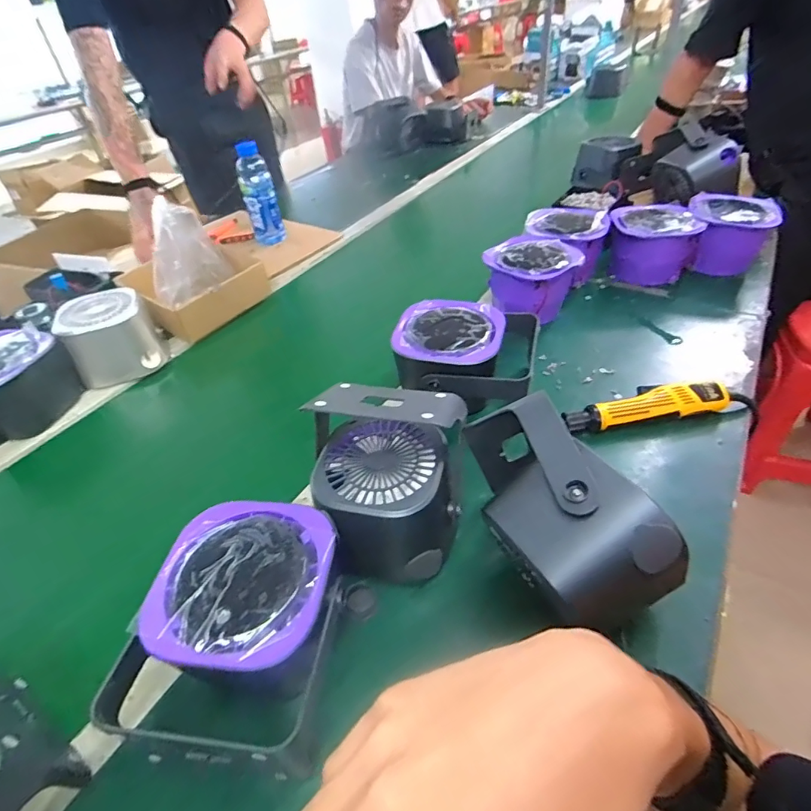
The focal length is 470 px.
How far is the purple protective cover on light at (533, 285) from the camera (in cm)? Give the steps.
Edges: (482, 258), (584, 258)
True span ≈ 17.4 cm
Span in the image = 584 - 482 = 102 px
Distance = focal length × true span / span in the image = 470 × 17.4 / 102 = 80.2 cm
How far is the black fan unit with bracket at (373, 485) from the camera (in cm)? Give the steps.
Edges: (384, 387), (384, 581)
True span ≈ 19.4 cm
Span in the image = 581 - 387 = 194 px
Distance = focal length × true span / span in the image = 470 × 19.4 / 194 = 47.0 cm
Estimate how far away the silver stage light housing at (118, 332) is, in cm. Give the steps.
Edges: (85, 295), (132, 382)
True span ≈ 16.2 cm
Span in the image = √((132 - 85)² + (382 - 295)²) = 99 px
Distance = focal length × true span / span in the image = 470 × 16.2 / 99 = 76.9 cm
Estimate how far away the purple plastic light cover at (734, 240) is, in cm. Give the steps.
Edges: (689, 211), (782, 211)
True span ≈ 16.8 cm
Span in the image = 782 - 689 = 93 px
Distance = focal length × true span / span in the image = 470 × 16.8 / 93 = 84.9 cm
